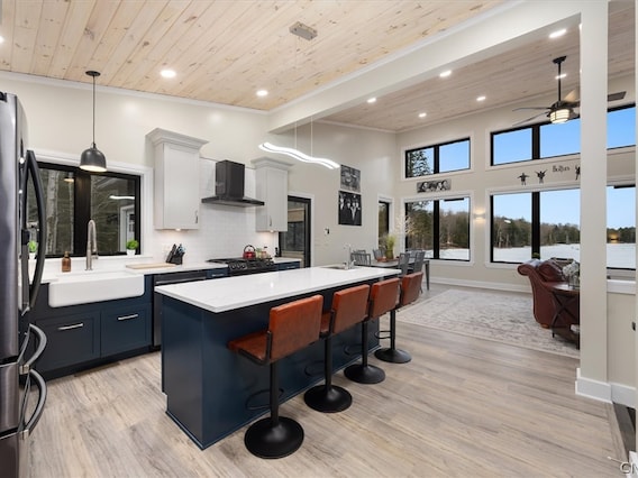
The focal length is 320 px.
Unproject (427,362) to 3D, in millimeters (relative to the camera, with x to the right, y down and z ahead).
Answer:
(1130, 1303, 3406)

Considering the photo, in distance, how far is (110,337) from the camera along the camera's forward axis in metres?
3.14

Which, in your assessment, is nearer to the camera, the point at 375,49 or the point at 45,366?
the point at 45,366

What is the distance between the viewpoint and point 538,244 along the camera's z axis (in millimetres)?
7596

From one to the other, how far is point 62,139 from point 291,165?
10.7ft

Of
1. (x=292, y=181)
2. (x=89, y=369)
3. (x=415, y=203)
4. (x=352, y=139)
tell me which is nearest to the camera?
(x=89, y=369)

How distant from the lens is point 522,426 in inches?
91.3

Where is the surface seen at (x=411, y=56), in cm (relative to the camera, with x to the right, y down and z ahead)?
(106, -211, 373)

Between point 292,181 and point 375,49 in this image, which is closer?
point 375,49

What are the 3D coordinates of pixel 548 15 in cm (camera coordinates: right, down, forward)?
(204, -200, 294)

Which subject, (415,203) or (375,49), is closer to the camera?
(375,49)

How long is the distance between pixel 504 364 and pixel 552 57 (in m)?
4.74

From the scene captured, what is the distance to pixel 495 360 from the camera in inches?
138

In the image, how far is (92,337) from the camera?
3016 mm

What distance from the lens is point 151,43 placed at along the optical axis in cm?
314

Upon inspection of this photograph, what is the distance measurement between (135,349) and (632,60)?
8.36 meters

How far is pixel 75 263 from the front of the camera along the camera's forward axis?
3605mm

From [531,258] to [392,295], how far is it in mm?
6211

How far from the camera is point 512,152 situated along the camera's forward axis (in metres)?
7.76

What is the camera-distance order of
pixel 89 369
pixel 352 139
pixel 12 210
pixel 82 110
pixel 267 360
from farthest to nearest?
pixel 352 139 > pixel 82 110 > pixel 89 369 > pixel 267 360 > pixel 12 210

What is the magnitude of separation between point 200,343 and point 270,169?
384 cm

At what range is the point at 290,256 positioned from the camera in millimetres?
6406

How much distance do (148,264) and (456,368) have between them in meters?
3.84
